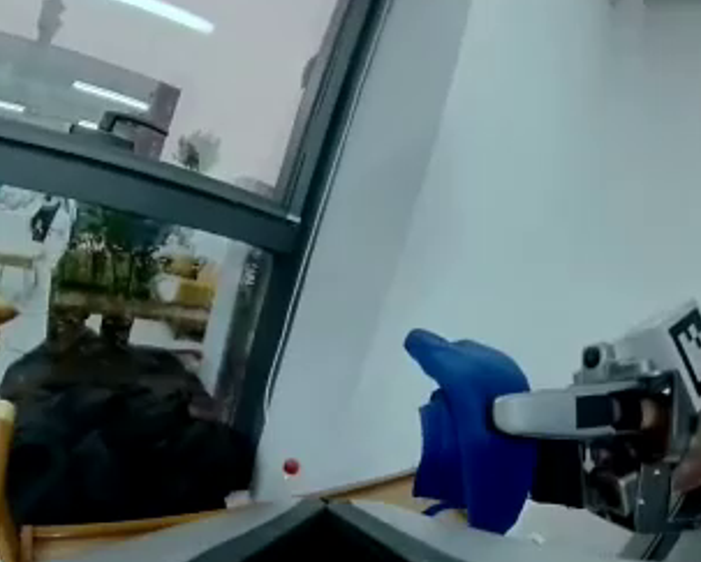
Pixel 443,112 sits 58 cm from the camera.
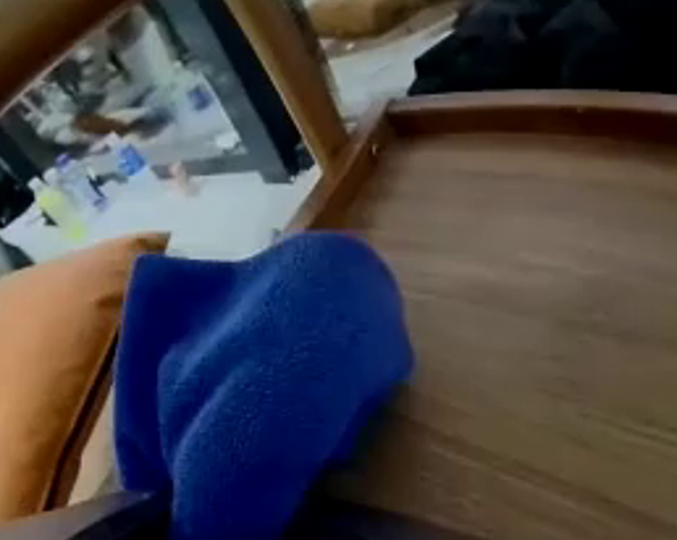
Pixel 300,410 sits 8 cm from the camera.
